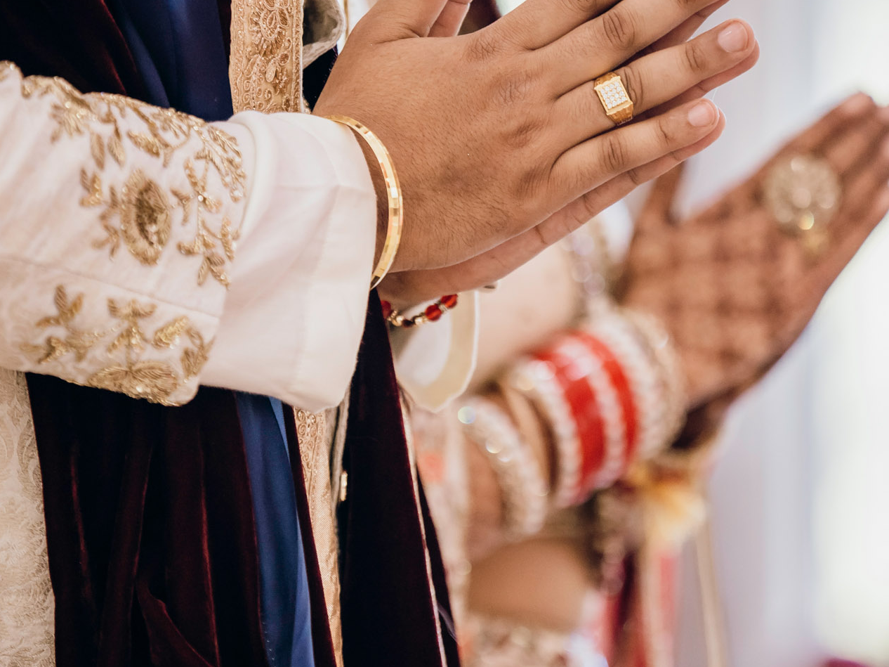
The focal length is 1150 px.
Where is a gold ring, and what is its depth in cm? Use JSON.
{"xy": [802, 199], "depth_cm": 39.3}
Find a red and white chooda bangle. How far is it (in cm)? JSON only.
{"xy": [604, 400], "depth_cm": 36.5}
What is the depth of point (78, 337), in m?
0.174
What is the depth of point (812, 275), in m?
0.392
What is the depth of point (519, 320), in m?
0.377
